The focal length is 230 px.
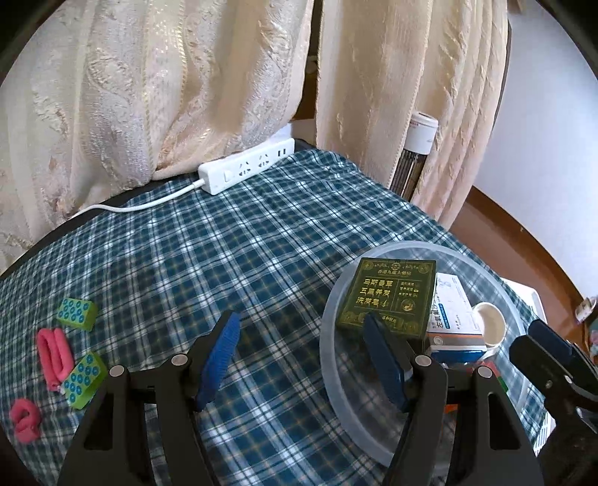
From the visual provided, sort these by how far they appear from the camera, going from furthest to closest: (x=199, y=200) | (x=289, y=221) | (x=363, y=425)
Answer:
1. (x=199, y=200)
2. (x=289, y=221)
3. (x=363, y=425)

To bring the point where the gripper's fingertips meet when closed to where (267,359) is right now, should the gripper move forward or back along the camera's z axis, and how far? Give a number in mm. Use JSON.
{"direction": "forward", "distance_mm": 37}

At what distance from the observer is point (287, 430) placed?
129 millimetres

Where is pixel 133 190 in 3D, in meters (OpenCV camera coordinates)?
(-0.291, -0.110, 0.314)

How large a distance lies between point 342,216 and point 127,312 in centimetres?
28.1

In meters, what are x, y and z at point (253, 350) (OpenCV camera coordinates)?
(-0.037, 0.078, 0.171)

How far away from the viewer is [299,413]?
13.8 centimetres

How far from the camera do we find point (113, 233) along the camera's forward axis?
254 millimetres

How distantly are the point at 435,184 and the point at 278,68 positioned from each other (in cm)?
103.6

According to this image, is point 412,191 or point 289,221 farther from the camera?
point 412,191

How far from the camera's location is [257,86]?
0.239 metres

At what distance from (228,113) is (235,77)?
0.059m

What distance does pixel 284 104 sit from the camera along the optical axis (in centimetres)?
29.2

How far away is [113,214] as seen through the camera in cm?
28.3

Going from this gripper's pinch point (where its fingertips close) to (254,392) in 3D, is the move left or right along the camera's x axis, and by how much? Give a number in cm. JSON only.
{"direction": "left", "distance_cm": 3.4}

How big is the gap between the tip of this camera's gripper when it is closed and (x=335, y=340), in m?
0.041

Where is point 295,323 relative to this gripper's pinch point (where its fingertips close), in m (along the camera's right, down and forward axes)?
(-0.003, 0.025, 0.059)

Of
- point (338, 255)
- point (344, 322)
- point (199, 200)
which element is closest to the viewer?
point (344, 322)

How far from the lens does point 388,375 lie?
0.075 meters

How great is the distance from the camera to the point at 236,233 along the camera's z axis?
262 millimetres

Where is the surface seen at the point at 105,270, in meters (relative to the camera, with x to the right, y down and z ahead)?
(-0.241, 0.021, 0.209)

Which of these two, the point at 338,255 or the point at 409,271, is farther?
the point at 338,255

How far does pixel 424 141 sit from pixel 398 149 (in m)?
0.100

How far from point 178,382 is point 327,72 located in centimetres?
52.2

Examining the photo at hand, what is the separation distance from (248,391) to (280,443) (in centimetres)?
4.8

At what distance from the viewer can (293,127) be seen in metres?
0.473
